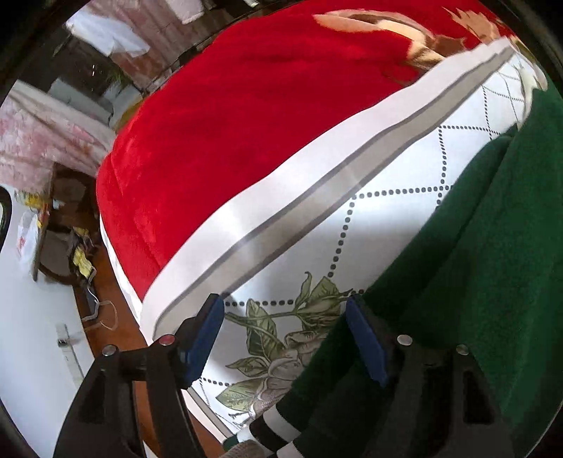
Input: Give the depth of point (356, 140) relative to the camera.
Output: 12.2 cm.
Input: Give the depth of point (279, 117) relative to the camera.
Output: 14.1 cm.
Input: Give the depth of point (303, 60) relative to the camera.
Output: 14.7 cm.
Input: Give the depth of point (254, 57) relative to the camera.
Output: 15.7 cm.
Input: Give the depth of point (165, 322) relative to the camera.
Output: 13.0 cm.
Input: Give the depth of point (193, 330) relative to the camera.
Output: 8.1 cm.
